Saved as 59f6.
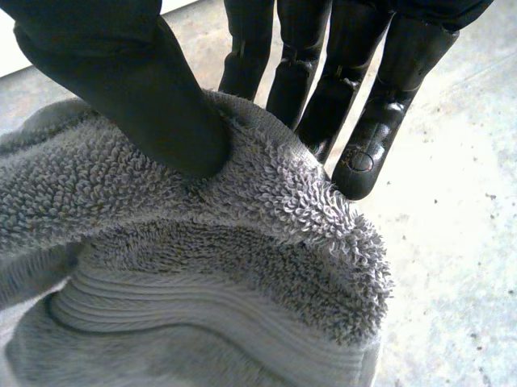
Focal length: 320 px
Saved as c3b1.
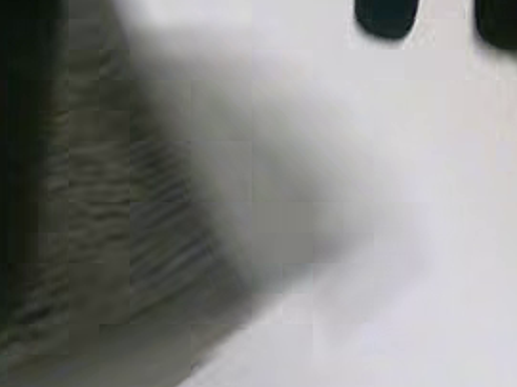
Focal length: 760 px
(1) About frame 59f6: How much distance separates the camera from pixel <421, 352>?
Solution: 62.0 cm
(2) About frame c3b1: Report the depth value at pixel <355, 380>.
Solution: 21.6 cm
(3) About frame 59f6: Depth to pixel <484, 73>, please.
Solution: 82.4 cm
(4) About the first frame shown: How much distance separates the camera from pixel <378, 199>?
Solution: 71.4 cm
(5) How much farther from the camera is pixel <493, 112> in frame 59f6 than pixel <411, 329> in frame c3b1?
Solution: 54.0 cm
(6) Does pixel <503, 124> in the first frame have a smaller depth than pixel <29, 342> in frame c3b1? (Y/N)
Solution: N
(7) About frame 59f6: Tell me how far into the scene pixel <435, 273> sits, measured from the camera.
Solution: 66.9 cm
